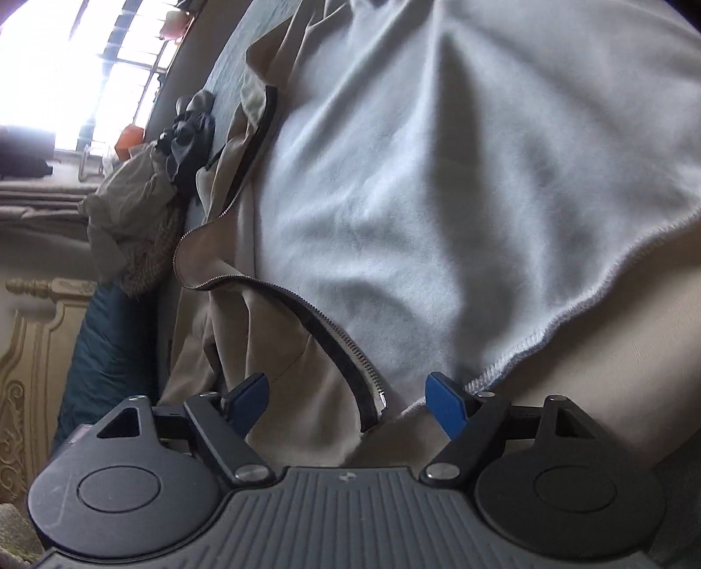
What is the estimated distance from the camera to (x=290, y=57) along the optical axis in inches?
11.32

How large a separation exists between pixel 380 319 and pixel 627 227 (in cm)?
12.7

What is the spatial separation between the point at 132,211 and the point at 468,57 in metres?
0.728

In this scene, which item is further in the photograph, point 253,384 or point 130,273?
point 130,273

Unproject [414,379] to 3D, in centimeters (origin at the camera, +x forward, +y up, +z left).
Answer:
(15.5, -3.9, -3.1)

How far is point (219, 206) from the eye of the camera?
0.341m

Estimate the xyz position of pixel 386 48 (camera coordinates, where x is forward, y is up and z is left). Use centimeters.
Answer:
(18.3, 18.3, -2.6)

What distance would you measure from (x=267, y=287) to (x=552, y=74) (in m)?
0.222

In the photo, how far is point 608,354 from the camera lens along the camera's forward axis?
89 millimetres

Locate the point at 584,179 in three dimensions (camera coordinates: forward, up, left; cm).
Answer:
(9.2, 4.5, -8.7)

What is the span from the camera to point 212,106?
603 mm

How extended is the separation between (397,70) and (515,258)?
15.3 cm

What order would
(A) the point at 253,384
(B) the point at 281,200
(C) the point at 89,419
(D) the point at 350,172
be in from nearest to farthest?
1. (A) the point at 253,384
2. (D) the point at 350,172
3. (B) the point at 281,200
4. (C) the point at 89,419

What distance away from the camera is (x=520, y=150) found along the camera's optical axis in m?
0.114

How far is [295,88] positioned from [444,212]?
9.57 inches

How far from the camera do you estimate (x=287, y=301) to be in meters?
0.227

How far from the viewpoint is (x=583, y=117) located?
88 millimetres

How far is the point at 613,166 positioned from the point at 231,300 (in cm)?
27.6

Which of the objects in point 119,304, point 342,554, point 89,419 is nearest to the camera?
point 342,554

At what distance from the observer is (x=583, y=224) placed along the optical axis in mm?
95

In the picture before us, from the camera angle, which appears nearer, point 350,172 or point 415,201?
point 415,201

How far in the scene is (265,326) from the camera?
224mm

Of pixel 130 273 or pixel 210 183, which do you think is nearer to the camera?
pixel 210 183
